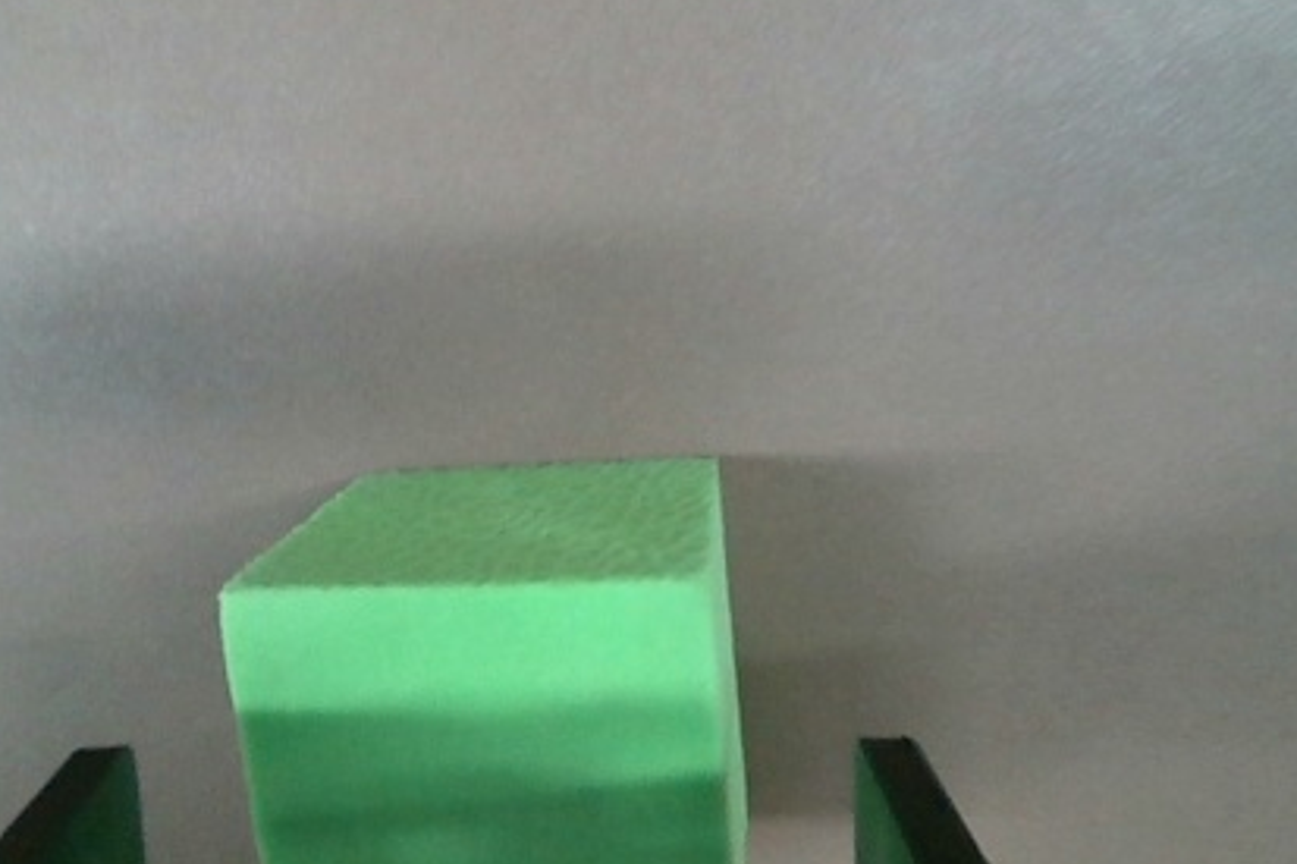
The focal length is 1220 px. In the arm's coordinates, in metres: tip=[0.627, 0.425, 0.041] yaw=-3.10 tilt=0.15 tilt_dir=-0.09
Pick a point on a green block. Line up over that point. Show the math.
Green block: at (494, 746)
Going straight down, the gripper lands at: (502, 758)
Error right in the image ≈ 0.005 m
Error up in the image ≈ 0.014 m
Image right, in the arm's axes = (cos(yaw), sin(yaw)) = (cos(-3.10), sin(-3.10)) = (-0.999, -0.042)
Image up, in the arm's axes = (-sin(yaw), cos(yaw)) = (0.042, -0.999)
Move = error right * image right + error up * image up = 0.005 * (-0.999, -0.042) + 0.014 * (0.042, -0.999) = (-0.004, -0.014) m
Goal = tip + move = (0.627, 0.425) + (-0.004, -0.014) = (0.623, 0.411) m
Distance to move = sqrt((-0.004)^2 + (-0.014)^2) = 0.015 m
Lined up before the move (within 0.02 m)? 0.015 < 0.02, so yes
